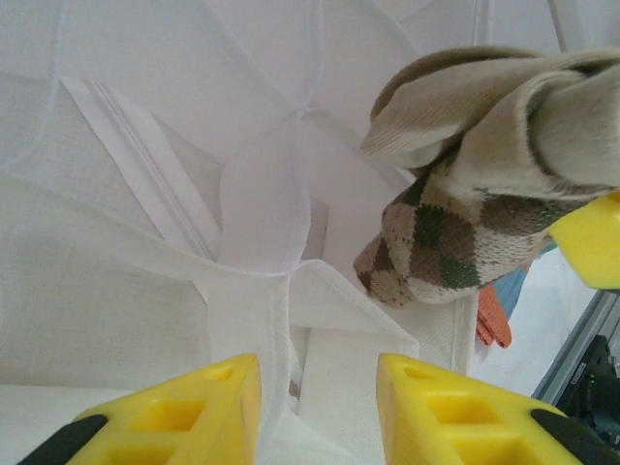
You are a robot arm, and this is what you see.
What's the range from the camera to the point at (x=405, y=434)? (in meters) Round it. 0.07
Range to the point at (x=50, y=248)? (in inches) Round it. 6
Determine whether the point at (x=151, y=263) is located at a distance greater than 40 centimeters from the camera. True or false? False
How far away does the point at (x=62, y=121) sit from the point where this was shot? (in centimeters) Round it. 16
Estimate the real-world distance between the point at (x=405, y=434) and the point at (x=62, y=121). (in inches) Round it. 7
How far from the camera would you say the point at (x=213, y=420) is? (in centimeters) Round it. 6
